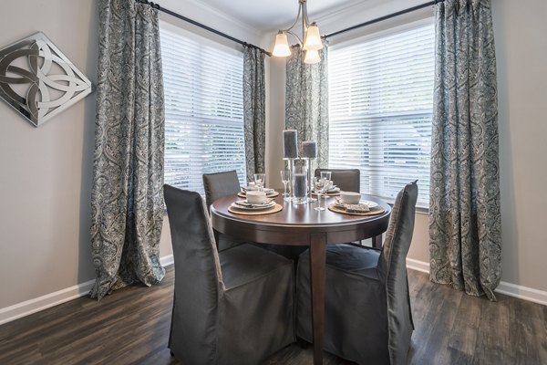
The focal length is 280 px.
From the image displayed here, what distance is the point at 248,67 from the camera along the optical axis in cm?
349

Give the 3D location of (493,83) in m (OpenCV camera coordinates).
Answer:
(1.73, -0.78, 2.20)

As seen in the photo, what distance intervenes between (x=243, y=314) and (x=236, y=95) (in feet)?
9.27

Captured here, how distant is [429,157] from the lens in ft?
8.82

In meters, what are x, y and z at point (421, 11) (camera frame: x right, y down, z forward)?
(1.40, -1.62, 2.65)

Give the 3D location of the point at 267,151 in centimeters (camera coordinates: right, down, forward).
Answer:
(-8, -45, 398)

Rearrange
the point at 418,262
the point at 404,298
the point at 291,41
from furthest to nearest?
the point at 291,41, the point at 418,262, the point at 404,298

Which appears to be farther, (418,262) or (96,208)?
(418,262)

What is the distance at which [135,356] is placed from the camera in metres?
1.60

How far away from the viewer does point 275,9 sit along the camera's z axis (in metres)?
3.19

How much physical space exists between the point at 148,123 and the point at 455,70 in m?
2.64

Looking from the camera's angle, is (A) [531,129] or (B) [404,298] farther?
(A) [531,129]

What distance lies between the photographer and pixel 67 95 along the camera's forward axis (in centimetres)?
212

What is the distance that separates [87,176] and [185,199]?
4.83ft

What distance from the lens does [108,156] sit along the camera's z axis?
2244 millimetres

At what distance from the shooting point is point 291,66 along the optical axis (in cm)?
352

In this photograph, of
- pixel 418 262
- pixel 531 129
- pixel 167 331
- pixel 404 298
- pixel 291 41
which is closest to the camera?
pixel 404 298

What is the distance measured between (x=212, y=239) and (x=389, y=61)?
2.67m

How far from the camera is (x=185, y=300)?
146cm

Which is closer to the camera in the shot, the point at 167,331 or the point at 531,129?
the point at 167,331

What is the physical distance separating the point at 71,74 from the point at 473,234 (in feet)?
11.3

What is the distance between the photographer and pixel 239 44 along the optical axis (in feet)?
11.6

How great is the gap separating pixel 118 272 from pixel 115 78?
1.62 m
